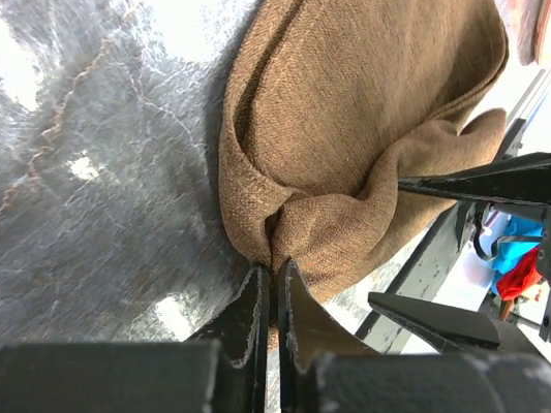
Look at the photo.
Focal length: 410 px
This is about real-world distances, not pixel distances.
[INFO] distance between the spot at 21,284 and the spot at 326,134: 0.114 m
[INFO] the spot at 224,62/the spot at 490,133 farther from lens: the spot at 490,133
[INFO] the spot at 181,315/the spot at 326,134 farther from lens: the spot at 326,134
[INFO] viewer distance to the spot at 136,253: 0.113 m
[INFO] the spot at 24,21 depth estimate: 0.076 m
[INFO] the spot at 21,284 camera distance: 0.090 m
